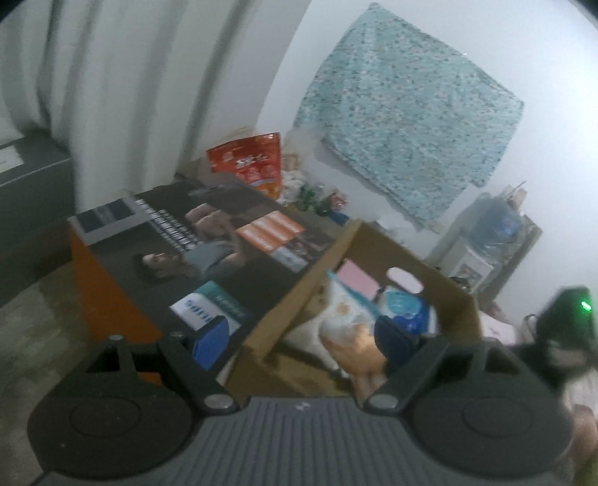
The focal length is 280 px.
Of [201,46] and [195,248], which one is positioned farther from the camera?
[201,46]

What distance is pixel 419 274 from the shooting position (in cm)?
50.3

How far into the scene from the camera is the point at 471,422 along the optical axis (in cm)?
4.7

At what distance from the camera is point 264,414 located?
0.057 metres

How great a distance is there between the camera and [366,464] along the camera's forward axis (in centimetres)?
4.2

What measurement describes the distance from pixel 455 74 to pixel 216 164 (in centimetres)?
159.0

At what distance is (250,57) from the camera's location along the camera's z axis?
1.137 m

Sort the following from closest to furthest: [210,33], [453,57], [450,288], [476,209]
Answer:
[450,288], [210,33], [453,57], [476,209]

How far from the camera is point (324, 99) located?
5.443 ft

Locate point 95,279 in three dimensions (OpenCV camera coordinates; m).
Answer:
(-0.389, 0.044, 0.423)

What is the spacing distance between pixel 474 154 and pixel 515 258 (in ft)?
2.588

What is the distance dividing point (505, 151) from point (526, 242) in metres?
0.648

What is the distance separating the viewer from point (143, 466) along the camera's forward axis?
1.40 inches

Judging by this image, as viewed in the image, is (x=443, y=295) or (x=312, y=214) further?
(x=312, y=214)

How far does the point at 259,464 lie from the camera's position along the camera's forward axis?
42mm

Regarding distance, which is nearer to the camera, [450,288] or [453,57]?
[450,288]

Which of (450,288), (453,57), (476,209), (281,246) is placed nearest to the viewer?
(450,288)

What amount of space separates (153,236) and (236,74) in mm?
1136

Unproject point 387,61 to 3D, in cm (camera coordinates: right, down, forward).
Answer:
(54.9, -125.5, 143.1)

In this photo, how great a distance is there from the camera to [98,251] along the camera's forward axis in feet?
1.323

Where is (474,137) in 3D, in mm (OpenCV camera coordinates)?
(1137, -783, 1471)

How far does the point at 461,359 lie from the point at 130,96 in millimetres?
1203

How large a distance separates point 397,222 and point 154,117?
65.59 inches
